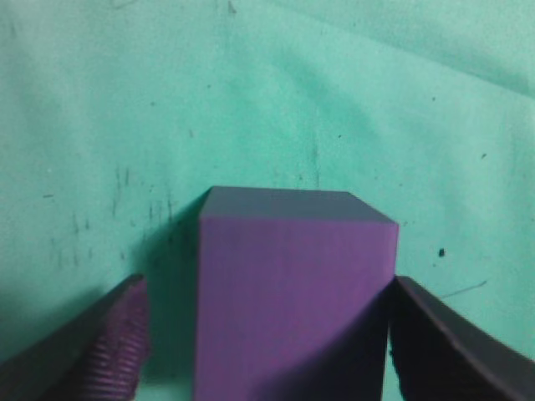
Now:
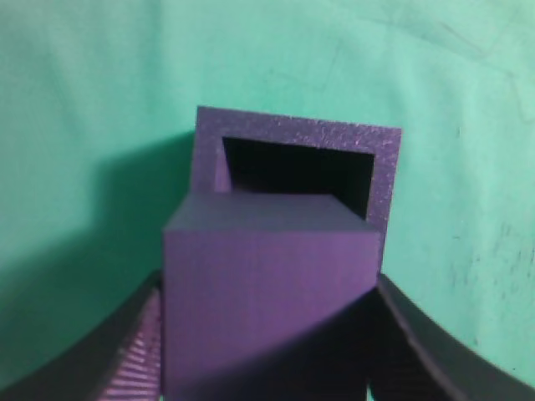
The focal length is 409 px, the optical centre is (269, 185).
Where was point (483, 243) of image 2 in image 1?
[92, 200]
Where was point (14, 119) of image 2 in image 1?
out of view
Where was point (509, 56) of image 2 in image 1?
out of view
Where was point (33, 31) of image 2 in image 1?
out of view
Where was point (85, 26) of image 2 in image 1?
out of view
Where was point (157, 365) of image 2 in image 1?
on the gripper
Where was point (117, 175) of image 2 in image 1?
out of view
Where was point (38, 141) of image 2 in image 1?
out of view
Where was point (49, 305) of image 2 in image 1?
out of view
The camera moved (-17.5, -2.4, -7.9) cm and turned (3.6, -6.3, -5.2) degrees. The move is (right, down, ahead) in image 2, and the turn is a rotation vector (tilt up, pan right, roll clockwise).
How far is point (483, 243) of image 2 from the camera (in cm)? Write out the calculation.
Same point in image 1: (92, 200)
Lens distortion: small
Corrected for the turn = (92, 200) rotated by (-3.6, 6.3, 5.2) degrees = (141, 211)
Disparity in x = 141 - 483 = -342 px
Pixels from centre = 141 - 269 = -128 px
Depth = (focal length × move right - pixels from centre × move ahead) / disparity = (409 × (-17.5) - (-128) × (-7.9)) / (-342) = (-7157.5 - 1011.2) / (-342) = -8168.7 / (-342) = 23.9 cm
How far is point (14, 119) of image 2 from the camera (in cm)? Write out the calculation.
Same point in image 1: out of view, so can't triangulate
Depth ≈ 25.4 cm
